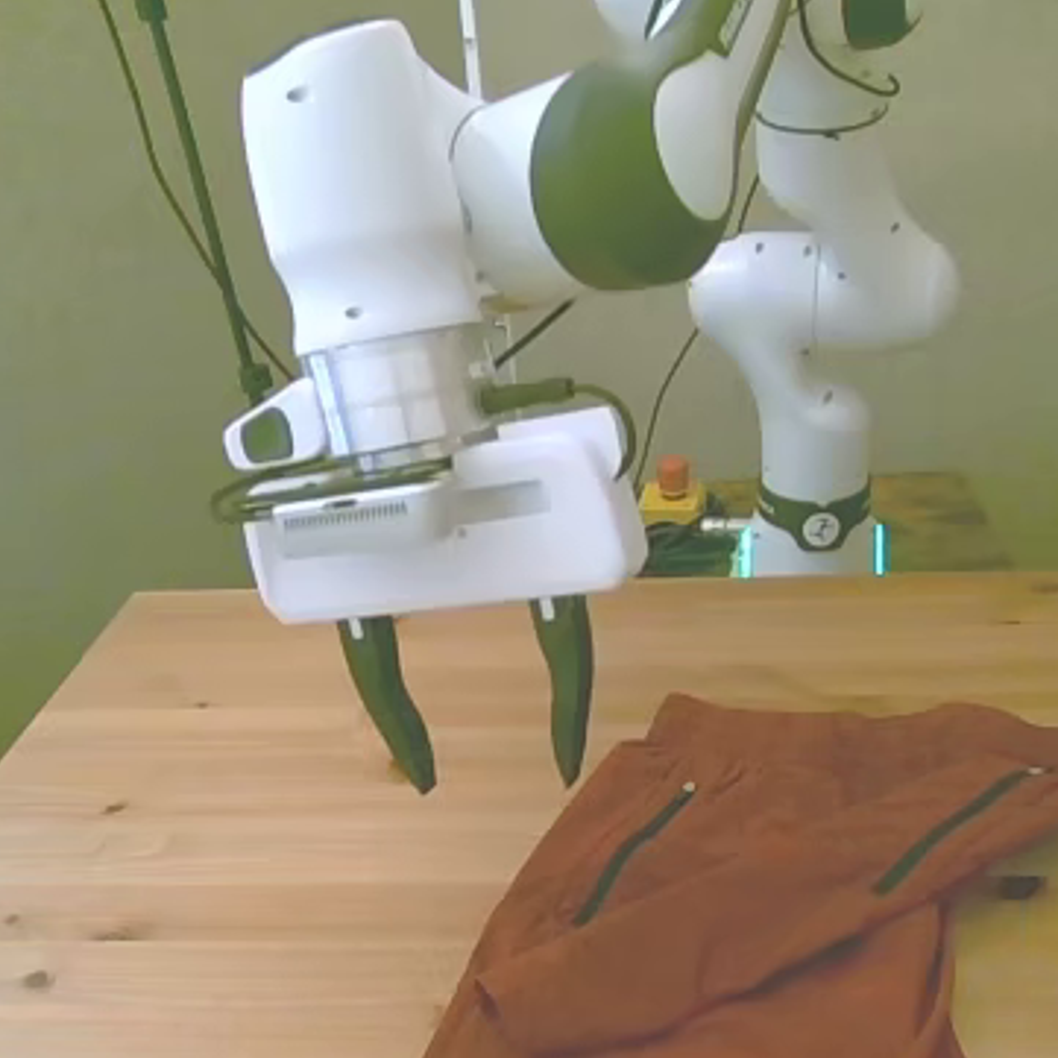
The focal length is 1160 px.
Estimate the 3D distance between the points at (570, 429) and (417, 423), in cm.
6.6
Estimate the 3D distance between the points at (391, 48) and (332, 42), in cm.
2.5
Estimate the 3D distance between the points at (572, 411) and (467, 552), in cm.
8.2
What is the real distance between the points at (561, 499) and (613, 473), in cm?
2.6
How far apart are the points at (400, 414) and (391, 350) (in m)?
0.027
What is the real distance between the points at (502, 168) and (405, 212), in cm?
5.5
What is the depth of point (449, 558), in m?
0.547
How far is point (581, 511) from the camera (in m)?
0.520
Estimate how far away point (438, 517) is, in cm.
54.2
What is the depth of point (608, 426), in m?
0.519
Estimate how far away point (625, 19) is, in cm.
66.5
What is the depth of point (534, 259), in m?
0.533
